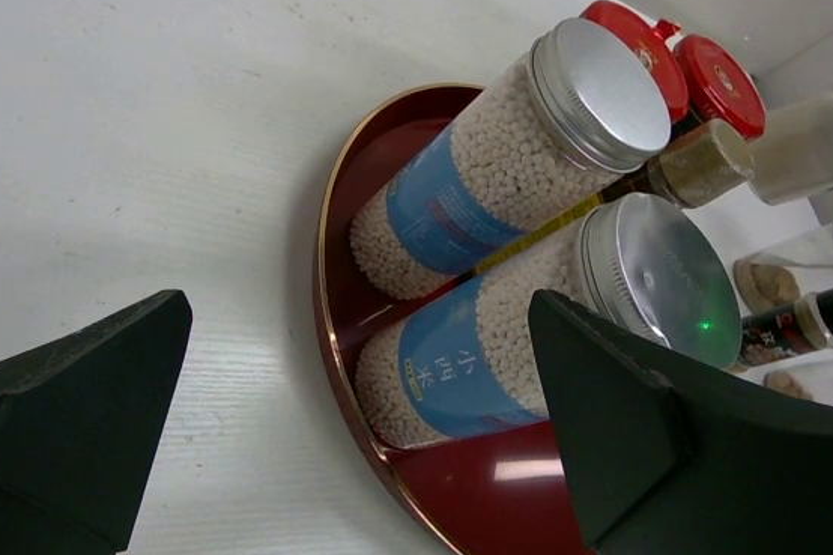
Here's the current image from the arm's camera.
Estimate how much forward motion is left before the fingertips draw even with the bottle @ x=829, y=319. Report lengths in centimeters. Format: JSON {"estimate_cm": 12.3}
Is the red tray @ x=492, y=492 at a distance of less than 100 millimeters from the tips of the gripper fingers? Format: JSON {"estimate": false}
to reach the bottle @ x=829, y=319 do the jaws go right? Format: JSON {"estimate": true}
